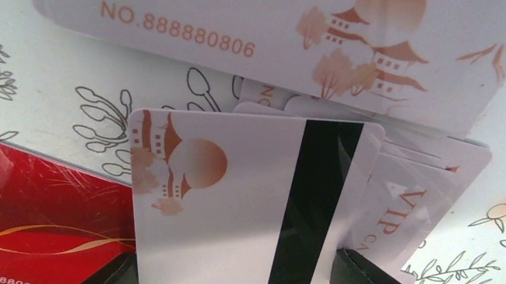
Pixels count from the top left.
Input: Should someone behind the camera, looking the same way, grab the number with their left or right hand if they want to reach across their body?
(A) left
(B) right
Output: (B)
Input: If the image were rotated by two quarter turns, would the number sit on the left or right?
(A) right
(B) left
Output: (A)
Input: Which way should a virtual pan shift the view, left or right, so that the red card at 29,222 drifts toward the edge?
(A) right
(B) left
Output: (A)
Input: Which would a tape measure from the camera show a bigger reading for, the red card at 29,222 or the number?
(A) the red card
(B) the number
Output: (A)
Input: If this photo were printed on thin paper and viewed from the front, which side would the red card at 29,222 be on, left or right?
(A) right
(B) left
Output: (B)
